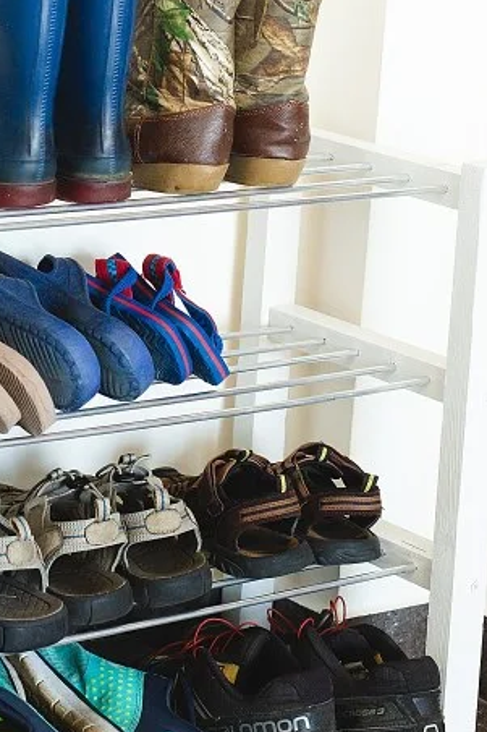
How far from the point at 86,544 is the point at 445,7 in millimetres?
885

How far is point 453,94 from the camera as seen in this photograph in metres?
2.56

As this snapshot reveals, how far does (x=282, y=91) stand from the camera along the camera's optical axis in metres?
2.19

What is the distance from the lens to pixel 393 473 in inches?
105

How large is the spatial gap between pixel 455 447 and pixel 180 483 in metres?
0.33

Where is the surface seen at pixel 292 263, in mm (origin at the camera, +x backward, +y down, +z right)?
(-2581, -136, 64)

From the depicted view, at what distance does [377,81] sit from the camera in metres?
2.48

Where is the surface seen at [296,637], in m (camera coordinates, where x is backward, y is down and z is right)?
(-2.36, 0.32, 0.06)

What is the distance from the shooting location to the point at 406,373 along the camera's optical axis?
240cm

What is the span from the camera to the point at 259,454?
2462 mm

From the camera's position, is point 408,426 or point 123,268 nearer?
point 123,268

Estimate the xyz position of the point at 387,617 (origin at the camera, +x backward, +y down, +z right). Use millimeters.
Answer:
(-2685, 340, 194)

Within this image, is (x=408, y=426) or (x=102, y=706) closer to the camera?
(x=102, y=706)

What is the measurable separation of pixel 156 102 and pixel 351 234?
1.64 feet

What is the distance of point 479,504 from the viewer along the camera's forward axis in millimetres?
2356

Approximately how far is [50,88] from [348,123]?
0.62 metres

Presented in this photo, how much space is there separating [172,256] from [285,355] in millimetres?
194

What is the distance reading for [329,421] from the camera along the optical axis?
8.61ft

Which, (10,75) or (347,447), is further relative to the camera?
(347,447)

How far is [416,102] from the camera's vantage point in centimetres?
253

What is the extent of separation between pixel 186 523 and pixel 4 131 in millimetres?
513
